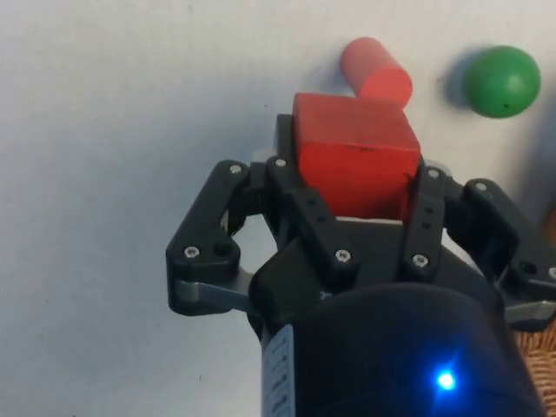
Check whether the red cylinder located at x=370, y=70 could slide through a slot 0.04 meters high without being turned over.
nope
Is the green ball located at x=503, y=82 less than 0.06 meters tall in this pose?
yep
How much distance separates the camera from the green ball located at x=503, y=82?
0.304 meters
